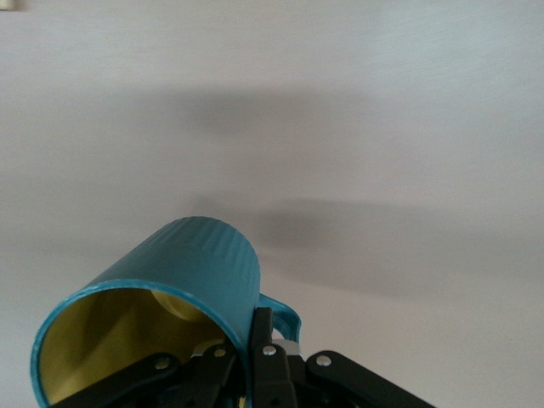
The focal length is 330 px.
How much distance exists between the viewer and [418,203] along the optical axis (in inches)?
10.03

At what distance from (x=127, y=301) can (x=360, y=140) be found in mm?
190

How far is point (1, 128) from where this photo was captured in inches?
11.86

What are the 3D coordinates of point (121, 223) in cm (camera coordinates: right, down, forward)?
(-14.6, 1.8, 31.3)

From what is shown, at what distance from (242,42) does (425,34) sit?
125 mm

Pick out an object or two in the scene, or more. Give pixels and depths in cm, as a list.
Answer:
- cup [184, 272]: 12.4 cm

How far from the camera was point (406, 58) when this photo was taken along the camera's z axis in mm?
222

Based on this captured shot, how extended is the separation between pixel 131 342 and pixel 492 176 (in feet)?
0.857

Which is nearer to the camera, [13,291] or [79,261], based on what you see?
[79,261]

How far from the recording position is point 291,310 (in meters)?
0.194

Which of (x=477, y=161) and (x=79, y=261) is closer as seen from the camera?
(x=477, y=161)

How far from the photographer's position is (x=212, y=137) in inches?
10.51

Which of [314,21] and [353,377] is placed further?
[314,21]

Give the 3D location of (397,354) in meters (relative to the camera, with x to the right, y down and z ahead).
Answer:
(0.116, 0.140, 0.307)

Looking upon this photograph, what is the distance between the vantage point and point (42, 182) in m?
0.314

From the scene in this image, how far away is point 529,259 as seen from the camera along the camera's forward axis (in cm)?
25.4

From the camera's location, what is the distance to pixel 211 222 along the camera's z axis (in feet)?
0.585

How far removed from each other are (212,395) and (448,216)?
0.229m
